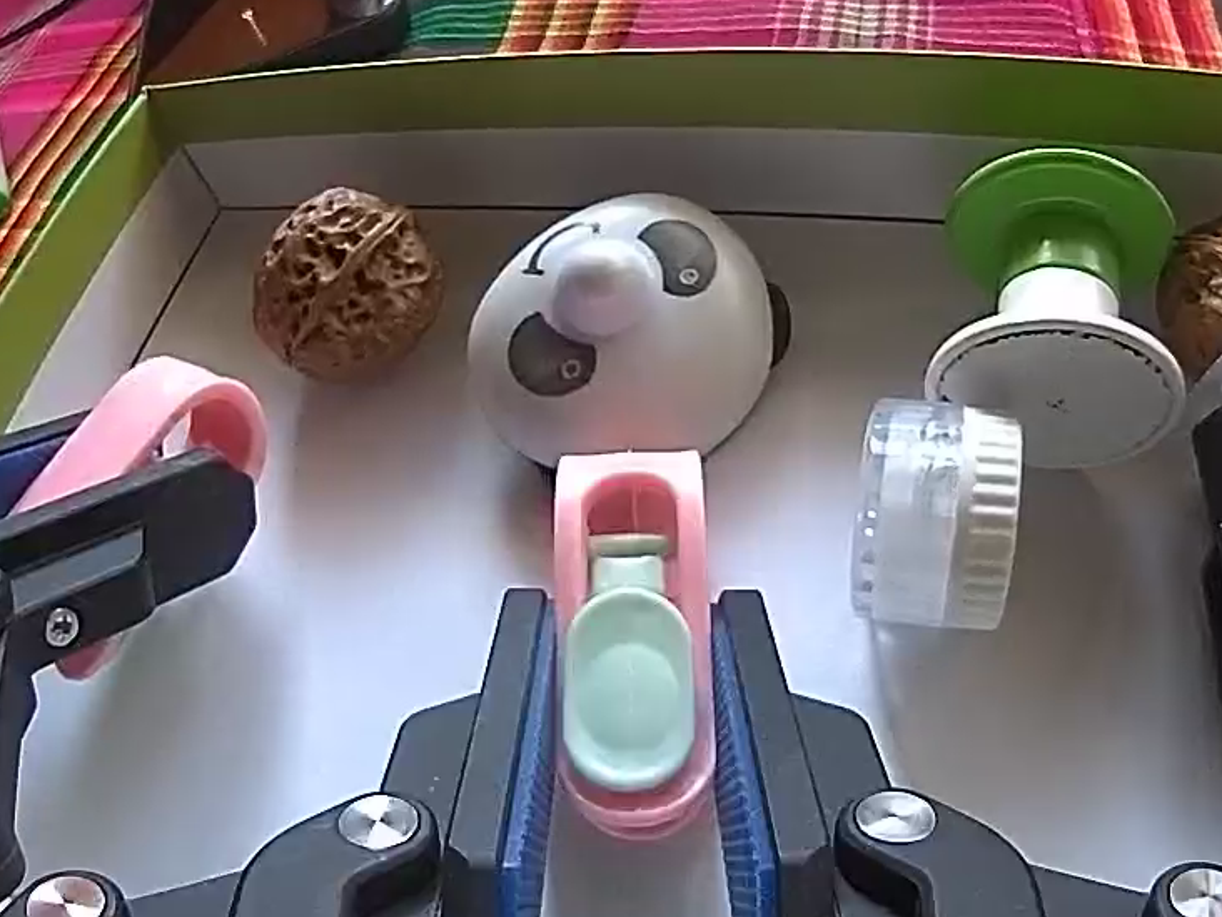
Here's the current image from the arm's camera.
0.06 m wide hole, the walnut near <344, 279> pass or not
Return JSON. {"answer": true}
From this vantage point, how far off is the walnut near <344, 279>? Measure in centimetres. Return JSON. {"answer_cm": 15.2}
